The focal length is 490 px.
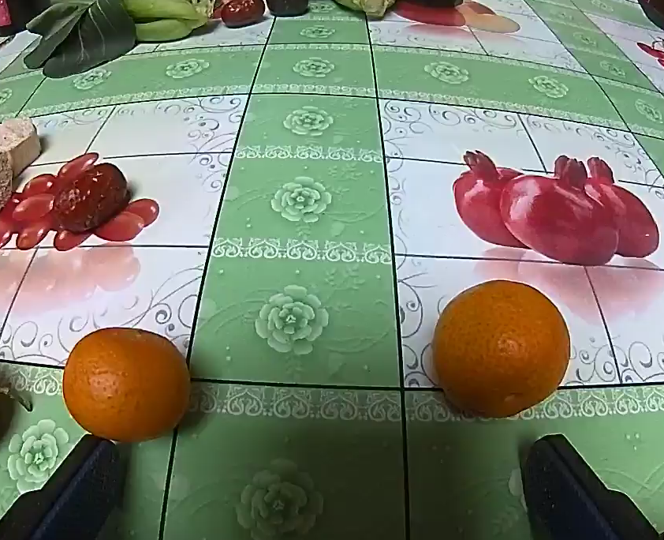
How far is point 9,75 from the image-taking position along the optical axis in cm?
25.7

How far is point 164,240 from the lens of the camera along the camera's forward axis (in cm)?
15.5

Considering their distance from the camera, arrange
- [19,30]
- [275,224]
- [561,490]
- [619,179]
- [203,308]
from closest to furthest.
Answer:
[561,490] → [203,308] → [275,224] → [619,179] → [19,30]

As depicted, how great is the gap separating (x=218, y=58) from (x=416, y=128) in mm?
119

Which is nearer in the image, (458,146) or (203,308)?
(203,308)

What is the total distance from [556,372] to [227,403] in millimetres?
81

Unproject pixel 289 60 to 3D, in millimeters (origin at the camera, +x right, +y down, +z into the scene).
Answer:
(-22, -110, 237)

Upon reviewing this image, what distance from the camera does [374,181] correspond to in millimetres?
175

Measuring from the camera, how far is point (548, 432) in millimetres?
115

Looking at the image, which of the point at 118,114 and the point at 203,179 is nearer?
the point at 203,179

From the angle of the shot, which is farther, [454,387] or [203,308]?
[203,308]

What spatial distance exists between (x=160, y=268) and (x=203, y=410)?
51 mm

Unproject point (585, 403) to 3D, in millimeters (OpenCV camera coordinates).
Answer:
(72, 37, 120)

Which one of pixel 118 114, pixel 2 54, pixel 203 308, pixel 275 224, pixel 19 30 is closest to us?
pixel 203 308

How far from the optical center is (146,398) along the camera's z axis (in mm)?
96

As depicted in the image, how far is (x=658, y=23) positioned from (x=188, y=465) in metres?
0.515

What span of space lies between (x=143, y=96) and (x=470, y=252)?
17.1 cm

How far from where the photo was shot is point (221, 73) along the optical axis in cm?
22.8

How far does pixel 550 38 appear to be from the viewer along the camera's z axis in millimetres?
284

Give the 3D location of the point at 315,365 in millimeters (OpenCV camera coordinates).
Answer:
(-4, 25, 127)

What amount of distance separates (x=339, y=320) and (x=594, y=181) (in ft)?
0.423

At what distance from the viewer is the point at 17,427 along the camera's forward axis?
0.364 feet

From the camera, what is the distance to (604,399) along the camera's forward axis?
0.121 m
